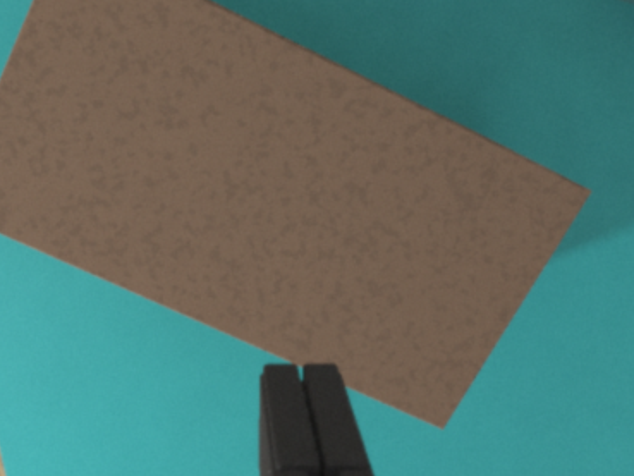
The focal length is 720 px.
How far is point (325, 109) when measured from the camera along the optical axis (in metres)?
0.236

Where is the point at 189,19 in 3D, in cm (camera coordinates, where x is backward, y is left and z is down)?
(-22.0, 4.0, -6.9)

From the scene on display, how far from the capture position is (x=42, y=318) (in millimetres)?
336

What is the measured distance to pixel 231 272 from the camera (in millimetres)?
250

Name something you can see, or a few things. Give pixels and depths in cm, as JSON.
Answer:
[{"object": "box", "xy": [258, 184], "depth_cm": 24.1}]

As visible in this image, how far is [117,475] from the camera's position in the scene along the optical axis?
371 mm

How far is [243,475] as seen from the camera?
1.251 ft

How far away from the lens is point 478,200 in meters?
0.256

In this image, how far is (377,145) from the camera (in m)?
0.243

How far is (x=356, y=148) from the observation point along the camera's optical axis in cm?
24.3

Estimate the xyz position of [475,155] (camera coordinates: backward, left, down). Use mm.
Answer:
(-250, -52, -28)
